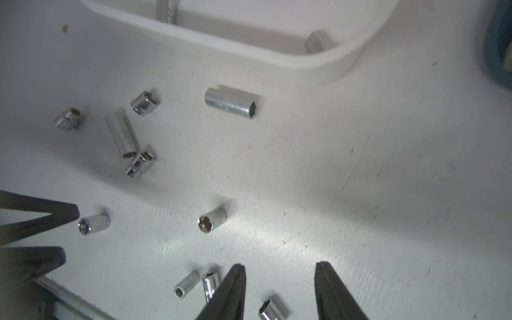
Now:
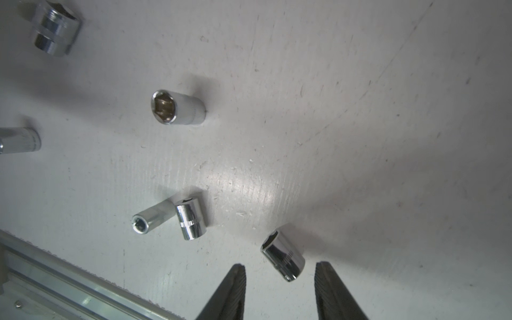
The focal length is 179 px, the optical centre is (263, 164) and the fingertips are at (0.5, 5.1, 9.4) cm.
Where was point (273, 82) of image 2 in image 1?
[268, 205]
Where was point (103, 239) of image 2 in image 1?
[142, 297]
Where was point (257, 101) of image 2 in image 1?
[258, 214]
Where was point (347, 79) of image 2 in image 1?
[310, 209]
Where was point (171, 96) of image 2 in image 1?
[209, 218]
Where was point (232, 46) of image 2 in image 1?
[245, 183]
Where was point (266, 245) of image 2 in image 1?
[262, 310]
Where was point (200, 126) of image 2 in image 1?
[222, 225]
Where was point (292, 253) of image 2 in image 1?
[279, 315]
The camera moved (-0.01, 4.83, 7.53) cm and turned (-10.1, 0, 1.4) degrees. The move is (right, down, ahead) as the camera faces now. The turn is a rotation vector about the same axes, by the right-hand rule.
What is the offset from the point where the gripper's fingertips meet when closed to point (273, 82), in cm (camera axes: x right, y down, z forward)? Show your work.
Match in image 1: (268, 205)
Lens distortion: small, but non-square pixels can throw off triangulation
Depth ≈ 10.0 cm
Right of the camera ≈ 0.6 cm
Down from the camera ≈ -4.3 cm
From the fingertips = (right, down, depth) − fingertips = (0.6, -4.3, 10.0) − (0.5, 5.1, 9.4) = (0.1, -9.4, 0.6) cm
Between the fingers? no
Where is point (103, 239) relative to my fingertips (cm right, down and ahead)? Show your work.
Match in image 1: (142, 297)
Lens distortion: small
With the camera's turn undone = (142, 297) rotated by (10.1, 0, -1.4) degrees = (157, 256)
Disparity in x = 157 − 103 = 54 px
Pixels from centre = 157 − 263 = -106 px
Depth = (focal length × move right − pixels from centre × move ahead) ÷ disparity = (179 × (-0.01) − (-106) × 7.53) ÷ 54 = (-1.79 − (-798.18)) ÷ 54 = 796.39 ÷ 54 = 14.7 cm
Right of the camera ≈ -13.2 cm
Down from the camera ≈ 5.7 cm
From the fingertips = (right, down, depth) − fingertips = (-13.2, 5.7, 14.7) − (0.5, 5.1, 9.4) = (-13.7, 0.6, 5.3) cm
Between the fingers? no
